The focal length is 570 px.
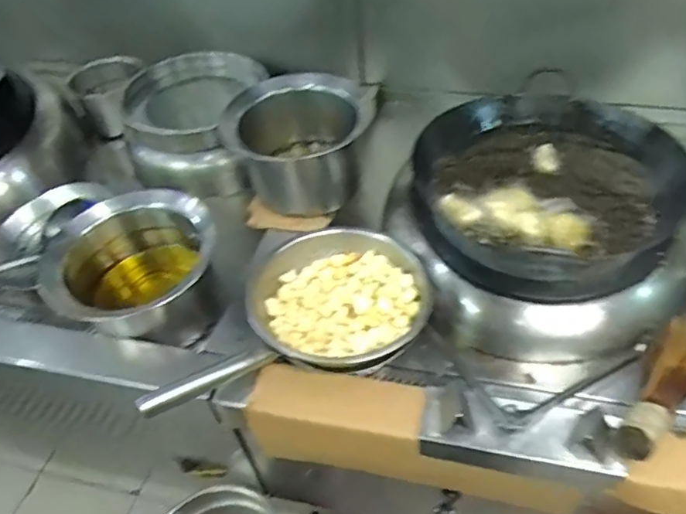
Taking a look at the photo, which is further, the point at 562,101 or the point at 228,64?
the point at 228,64

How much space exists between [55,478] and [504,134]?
1757mm

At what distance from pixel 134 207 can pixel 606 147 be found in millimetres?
843

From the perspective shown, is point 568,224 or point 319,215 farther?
point 319,215

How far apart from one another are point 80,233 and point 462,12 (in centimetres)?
112.5

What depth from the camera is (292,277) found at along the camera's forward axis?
0.976 m

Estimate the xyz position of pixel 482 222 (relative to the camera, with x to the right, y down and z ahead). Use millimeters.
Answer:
(222, -55, 888)

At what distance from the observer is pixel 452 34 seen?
5.217 ft

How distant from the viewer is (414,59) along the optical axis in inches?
63.98

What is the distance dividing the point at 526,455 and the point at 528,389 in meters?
0.170

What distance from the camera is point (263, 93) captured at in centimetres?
114.2

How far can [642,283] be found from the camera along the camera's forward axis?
922mm

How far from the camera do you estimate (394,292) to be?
0.913 m

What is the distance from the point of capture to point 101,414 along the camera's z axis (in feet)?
5.930

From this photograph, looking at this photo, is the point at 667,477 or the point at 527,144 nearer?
the point at 667,477

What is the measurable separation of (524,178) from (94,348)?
31.23 inches

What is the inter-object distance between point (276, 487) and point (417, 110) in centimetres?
100.1

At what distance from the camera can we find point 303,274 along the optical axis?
0.983m

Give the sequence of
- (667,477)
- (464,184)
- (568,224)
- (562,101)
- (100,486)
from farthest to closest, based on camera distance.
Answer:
1. (100,486)
2. (562,101)
3. (464,184)
4. (568,224)
5. (667,477)

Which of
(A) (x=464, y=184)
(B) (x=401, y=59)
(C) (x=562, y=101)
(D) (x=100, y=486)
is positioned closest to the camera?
(A) (x=464, y=184)

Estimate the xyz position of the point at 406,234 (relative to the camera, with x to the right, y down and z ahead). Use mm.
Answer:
(116, -40, 1027)

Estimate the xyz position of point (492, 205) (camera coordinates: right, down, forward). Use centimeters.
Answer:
(24.1, -8.3, 90.5)

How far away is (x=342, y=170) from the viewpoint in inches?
42.23
